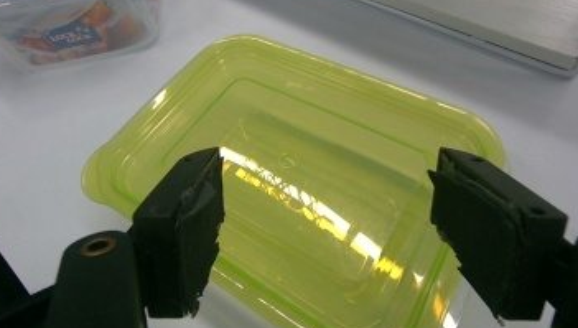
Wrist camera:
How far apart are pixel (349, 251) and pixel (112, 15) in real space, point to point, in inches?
Best guess: 8.6 inches.
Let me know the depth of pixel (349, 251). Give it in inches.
Looks like 6.9 inches.
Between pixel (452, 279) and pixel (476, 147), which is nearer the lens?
That's pixel (452, 279).
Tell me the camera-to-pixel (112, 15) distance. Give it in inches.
The camera is 9.5 inches from pixel (112, 15).
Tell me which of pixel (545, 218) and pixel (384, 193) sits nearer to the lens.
Should be pixel (545, 218).
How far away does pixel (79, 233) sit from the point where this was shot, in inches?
About 7.9 inches from the camera.
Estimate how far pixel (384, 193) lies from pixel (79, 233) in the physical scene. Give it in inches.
Roughly 6.6 inches.
